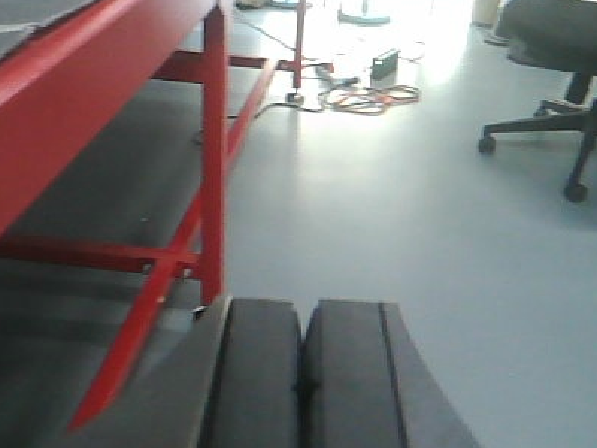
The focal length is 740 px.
[request] Checking: how far is the conveyor at [23, 88] from my camera right now in m? Round it. Leave out the unit.
[reply] 0.5
[request] Checking: how far is point [42, 338] from my camera right now in m? Round it. Leave out the unit.
[reply] 1.4
[request] Checking: how far is point [588, 72] from my camera right now in m? Round it. Leave out the unit.
[reply] 2.0
[request] Checking: how far is point [163, 408] from my camera right now in m? Round it. Leave out the unit.
[reply] 0.1
